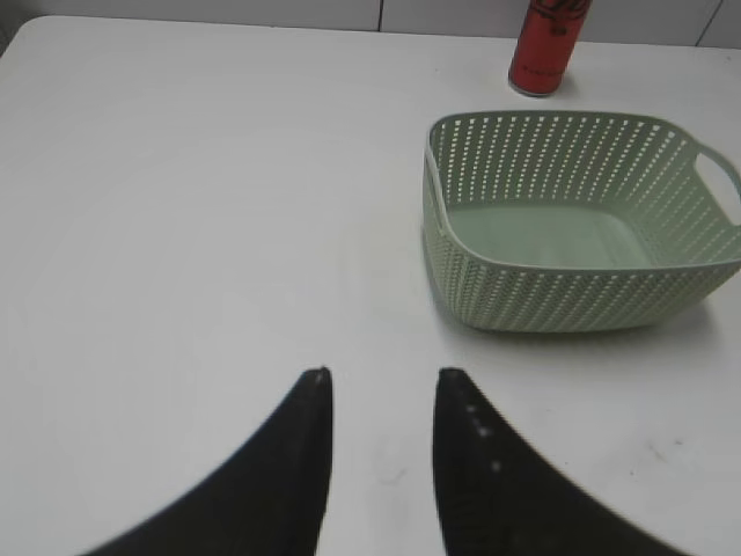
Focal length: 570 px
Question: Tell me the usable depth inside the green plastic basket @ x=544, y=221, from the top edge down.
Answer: 93mm.

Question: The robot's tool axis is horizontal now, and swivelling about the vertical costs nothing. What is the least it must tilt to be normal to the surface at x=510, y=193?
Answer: 3 degrees.

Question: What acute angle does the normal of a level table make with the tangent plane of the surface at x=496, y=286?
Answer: 3 degrees.

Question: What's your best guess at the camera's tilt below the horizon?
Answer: 51 degrees.

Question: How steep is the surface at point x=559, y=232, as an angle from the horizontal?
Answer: 1 degree.

